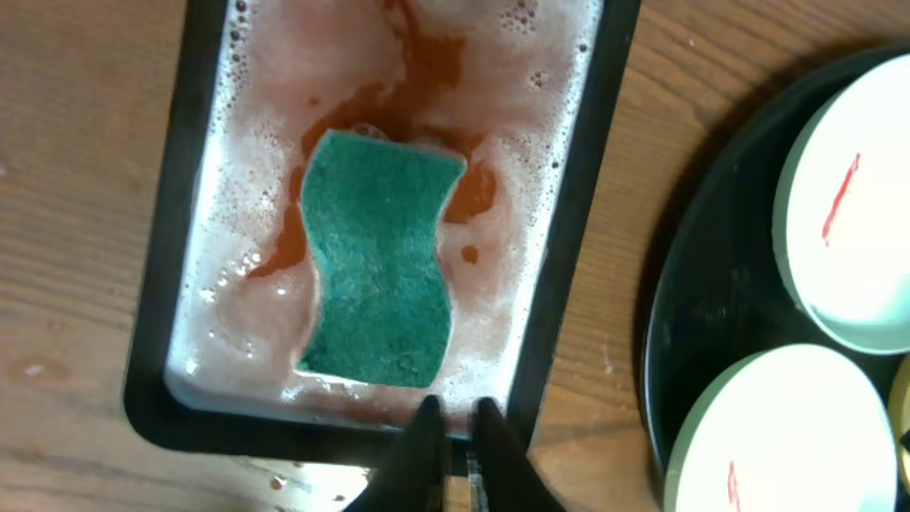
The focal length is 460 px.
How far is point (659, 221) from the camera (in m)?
0.28
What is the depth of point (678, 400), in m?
0.29
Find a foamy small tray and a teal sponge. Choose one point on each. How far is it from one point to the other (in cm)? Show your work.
Foamy small tray: at (209, 404), depth ≈ 22.2 cm
Teal sponge: at (380, 184), depth ≈ 21.2 cm
Offset across the image ≈ 13.5 cm
Depth offset = 22.2 - 21.2 = 1.0 cm
Total distance = √(offset across the image² + depth offset²) = √(13.5² + 1.0²) = 13.5 cm
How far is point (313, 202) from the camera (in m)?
0.21
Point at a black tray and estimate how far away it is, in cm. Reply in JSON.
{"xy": [185, 428], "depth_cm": 20.7}
